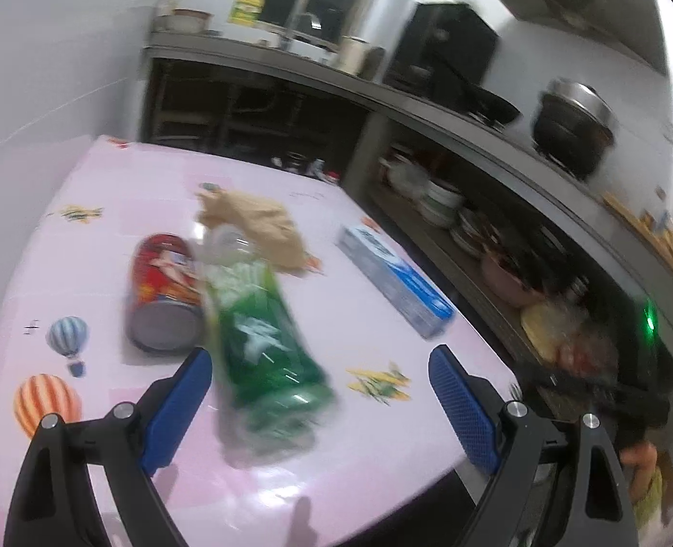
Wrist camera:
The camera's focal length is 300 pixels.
### Give the depth of point x=357, y=70 relative to the camera. Use centimetres.
147 centimeters from the camera.

### So is point x=326, y=322 further from the camera than 70 centimeters, would you say? True or false?
false

### Work out how far point x=570, y=351 is from the camera's viewpoint. Use centimetres.
Depth: 57 centimeters.

### Find which of point x=349, y=75 and point x=356, y=31 lies farther from the camera.
Point x=356, y=31 is the farther one.

### Please verify whether the lens is less than 62 centimeters from point x=318, y=100. True or false?
false

### how far apart point x=570, y=351 and point x=356, y=31
Use centimetres.
200 centimeters

### What's the distance to point x=472, y=345 from the camera position? Use centimetres.
Roughly 38 centimeters from the viewpoint.

